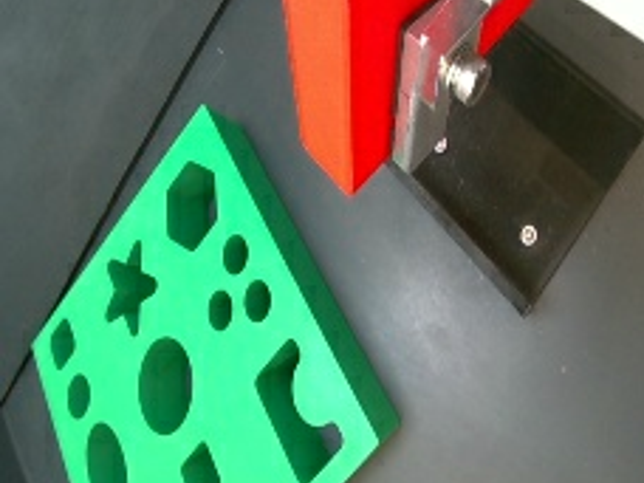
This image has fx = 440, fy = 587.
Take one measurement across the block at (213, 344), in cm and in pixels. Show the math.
Real span ≈ 24.3 cm
Opposite edges: (57, 429), (322, 285)
Span in pixels = √((322 − 57)² + (429 − 285)²) = 302 px
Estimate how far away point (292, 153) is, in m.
0.368
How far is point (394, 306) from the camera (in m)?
0.321
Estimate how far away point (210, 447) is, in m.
0.305
